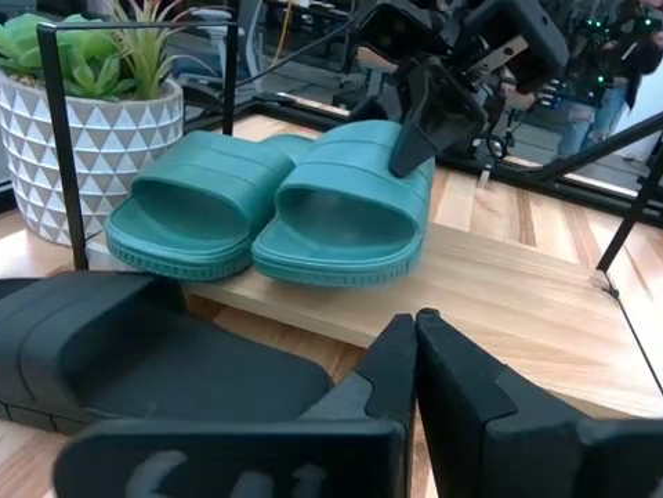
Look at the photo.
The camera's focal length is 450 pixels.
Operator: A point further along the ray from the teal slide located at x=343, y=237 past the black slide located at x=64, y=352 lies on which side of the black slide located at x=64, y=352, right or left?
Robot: left
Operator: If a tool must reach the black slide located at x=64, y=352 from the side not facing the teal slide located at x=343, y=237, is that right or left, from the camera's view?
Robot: left
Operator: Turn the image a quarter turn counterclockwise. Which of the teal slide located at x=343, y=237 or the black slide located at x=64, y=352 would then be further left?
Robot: the teal slide
